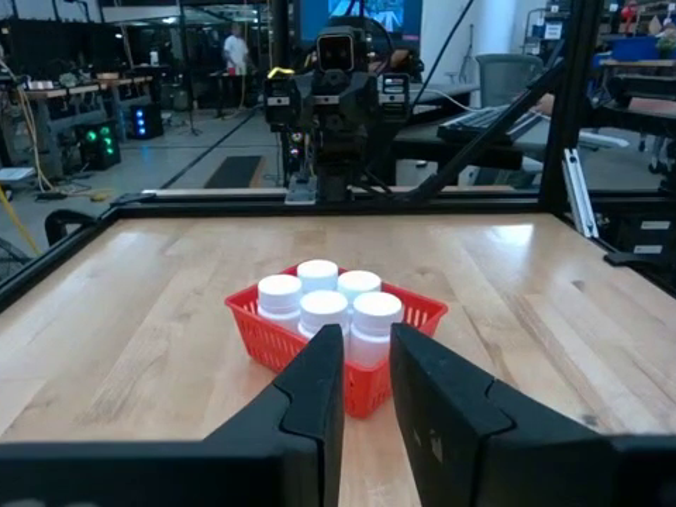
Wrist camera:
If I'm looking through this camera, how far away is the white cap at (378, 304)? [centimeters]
Roughly 34.1 centimeters from the viewpoint.

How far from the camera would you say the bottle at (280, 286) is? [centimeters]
Depth: 37.2 centimeters.

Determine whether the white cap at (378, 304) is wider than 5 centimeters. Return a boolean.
False

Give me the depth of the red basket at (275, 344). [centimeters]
The camera is 35.4 centimeters from the red basket at (275, 344).

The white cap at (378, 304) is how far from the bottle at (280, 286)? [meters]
Best guess: 0.082 meters.

